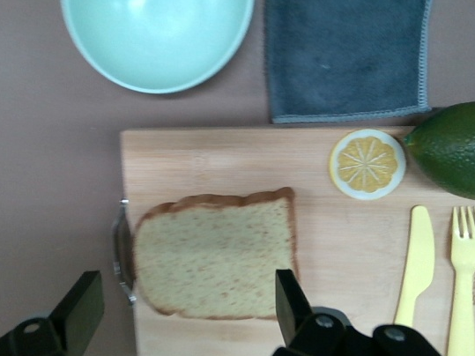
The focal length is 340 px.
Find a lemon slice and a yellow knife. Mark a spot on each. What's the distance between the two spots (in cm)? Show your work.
Lemon slice: pixel (367, 161), depth ≈ 27.3 cm
Yellow knife: pixel (419, 261), depth ≈ 28.6 cm
Offset in the image plane ≈ 9.9 cm
Depth offset = 28.6 - 27.3 = 1.3 cm
Distance = sqrt(offset in the image plane^2 + depth offset^2) = sqrt(9.9^2 + 1.3^2) = 10.0 cm
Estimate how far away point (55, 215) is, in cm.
33.2
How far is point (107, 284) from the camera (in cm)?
34.1
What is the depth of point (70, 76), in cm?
30.5
